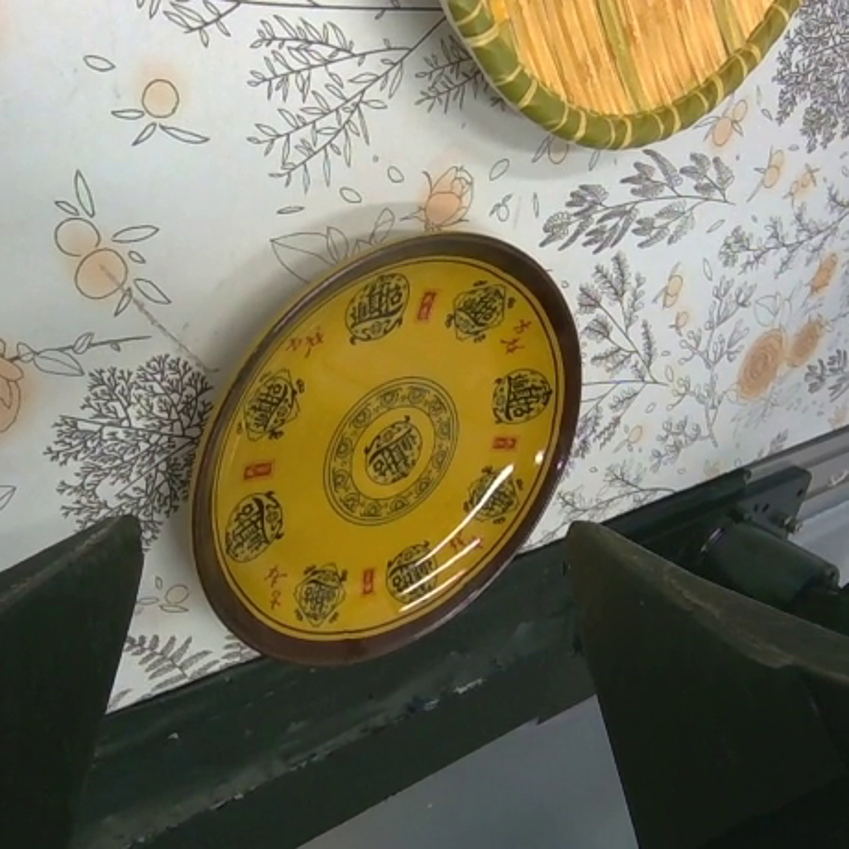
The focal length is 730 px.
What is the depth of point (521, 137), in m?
0.223
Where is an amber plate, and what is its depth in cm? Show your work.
Position in the image: (392, 434)
Opposite edges: (238, 636), (533, 262)
Size in pixels = √((533 − 238)² + (636 − 262)²) = 476 px
Real size ≈ 14.6 cm
Distance from the camera = focal length × real size / size in pixels = 730 × 14.6 / 476 = 22.4 cm
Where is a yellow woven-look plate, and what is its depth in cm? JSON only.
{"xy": [604, 72], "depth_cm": 20.9}
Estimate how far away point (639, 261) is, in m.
0.281
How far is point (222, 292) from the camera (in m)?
0.191
